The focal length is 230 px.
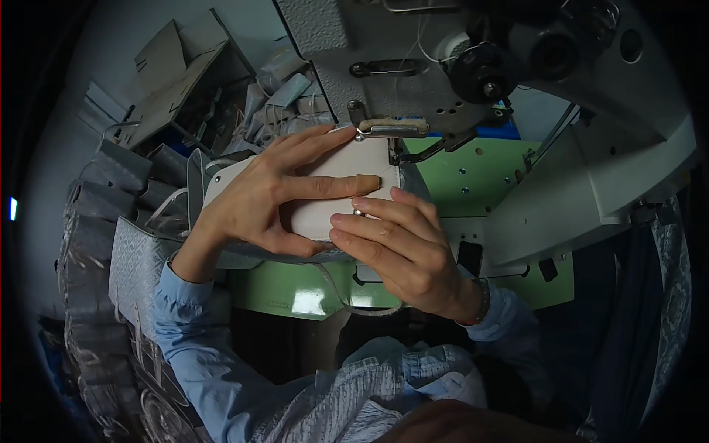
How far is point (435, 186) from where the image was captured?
26.07 inches

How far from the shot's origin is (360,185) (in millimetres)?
188

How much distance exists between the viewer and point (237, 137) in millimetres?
1826

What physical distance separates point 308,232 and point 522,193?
40.1cm

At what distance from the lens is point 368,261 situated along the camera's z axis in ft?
0.556

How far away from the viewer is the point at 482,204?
2.056 ft

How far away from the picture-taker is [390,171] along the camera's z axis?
0.644ft

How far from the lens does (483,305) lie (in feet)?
0.735

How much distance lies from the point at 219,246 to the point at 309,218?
10.3cm

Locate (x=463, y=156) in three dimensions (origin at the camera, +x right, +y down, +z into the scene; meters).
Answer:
(0.345, -0.213, 0.681)

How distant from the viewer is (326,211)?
8.36 inches

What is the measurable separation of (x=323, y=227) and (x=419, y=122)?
13.3 cm

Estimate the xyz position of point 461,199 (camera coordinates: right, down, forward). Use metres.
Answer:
(0.308, -0.064, 0.641)

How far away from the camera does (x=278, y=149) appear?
0.201 m

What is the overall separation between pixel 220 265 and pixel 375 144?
513mm

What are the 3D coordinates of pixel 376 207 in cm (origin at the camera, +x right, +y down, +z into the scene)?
(1.3, -1.0, 17.8)
